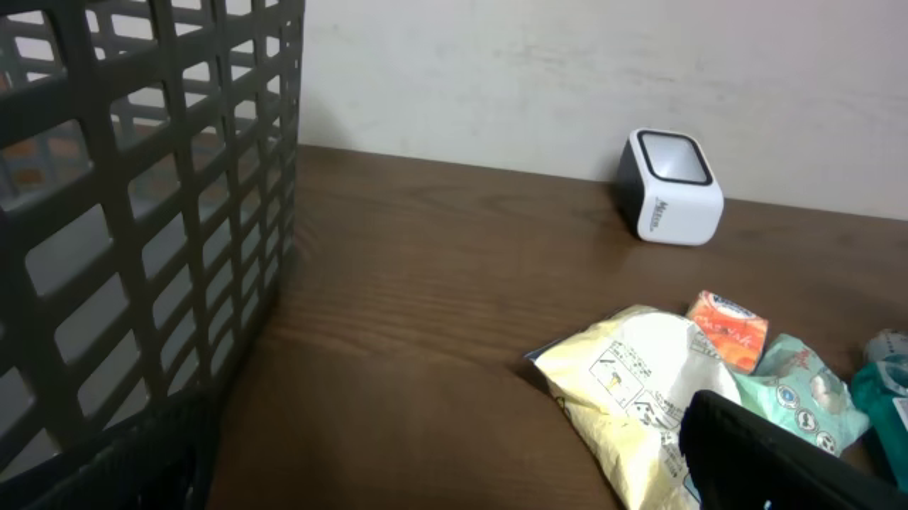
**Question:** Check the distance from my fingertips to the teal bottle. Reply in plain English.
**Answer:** The teal bottle is located 36.0 cm from the end effector's fingertips.

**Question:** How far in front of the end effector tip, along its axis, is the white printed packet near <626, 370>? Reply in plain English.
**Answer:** For the fingertips to be even with the white printed packet near <626, 370>, the arm must advance 14.5 cm.

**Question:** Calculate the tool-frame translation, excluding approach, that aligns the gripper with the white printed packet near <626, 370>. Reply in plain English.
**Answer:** To line the gripper up with the white printed packet near <626, 370> in its own frame, it should move 10.1 cm to the right and 10.9 cm down.

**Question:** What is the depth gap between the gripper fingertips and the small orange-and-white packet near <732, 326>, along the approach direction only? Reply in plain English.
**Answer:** The approach depth from the fingertips to the small orange-and-white packet near <732, 326> is about 21.1 cm.

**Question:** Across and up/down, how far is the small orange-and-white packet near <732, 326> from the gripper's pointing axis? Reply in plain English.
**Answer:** In the gripper's own frame, pointing the fingers straight at the small orange-and-white packet near <732, 326> calls for a shift of 20.4 cm to the right and 12.4 cm down.

